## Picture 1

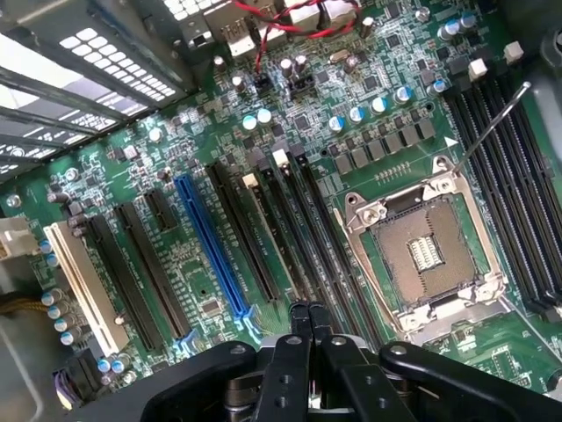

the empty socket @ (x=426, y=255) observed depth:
20.9cm
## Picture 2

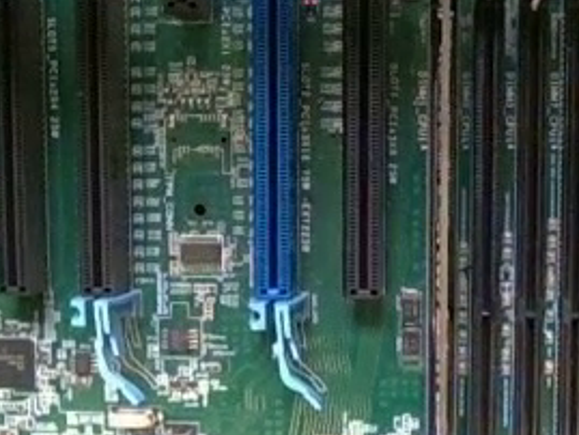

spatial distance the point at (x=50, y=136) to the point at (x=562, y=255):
12.4cm
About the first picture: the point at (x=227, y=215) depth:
20.2cm
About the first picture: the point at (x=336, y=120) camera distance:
19.6cm
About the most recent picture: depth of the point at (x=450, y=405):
19.6cm
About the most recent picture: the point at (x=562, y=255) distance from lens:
19.1cm
